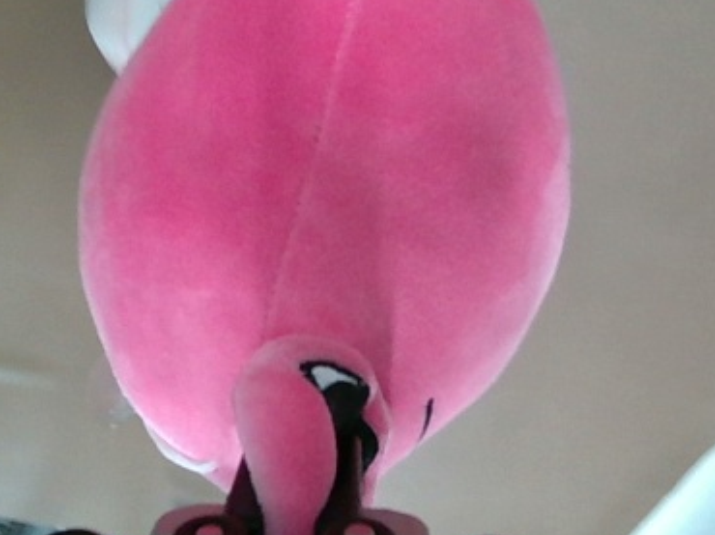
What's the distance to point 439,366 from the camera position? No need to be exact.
Around 180 millimetres
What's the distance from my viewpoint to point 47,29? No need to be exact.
Around 566 millimetres
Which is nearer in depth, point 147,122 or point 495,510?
Point 147,122
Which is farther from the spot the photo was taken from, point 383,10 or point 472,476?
Point 472,476
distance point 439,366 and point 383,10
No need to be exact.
Around 87 millimetres
